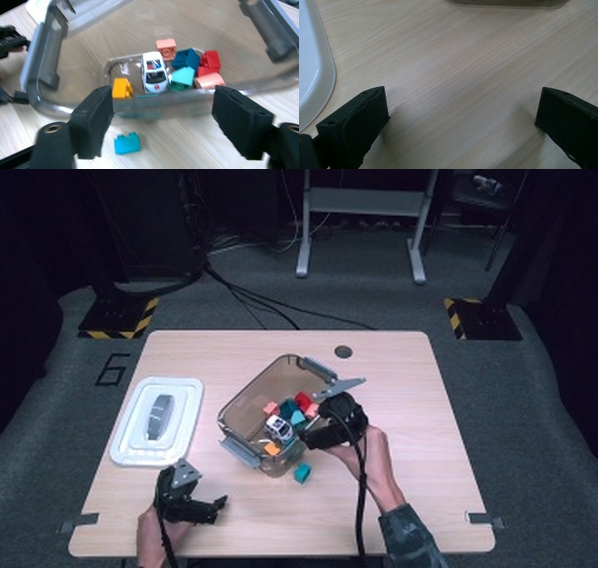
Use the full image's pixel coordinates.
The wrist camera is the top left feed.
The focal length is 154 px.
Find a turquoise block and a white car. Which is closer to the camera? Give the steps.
Turquoise block: at (126, 144), depth ≈ 19.5 cm
White car: at (154, 72), depth ≈ 22.8 cm
Depths: 19.5 < 22.8
Closer to the camera: turquoise block
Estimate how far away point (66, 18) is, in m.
0.186
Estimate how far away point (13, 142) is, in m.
0.232
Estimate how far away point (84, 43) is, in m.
0.313
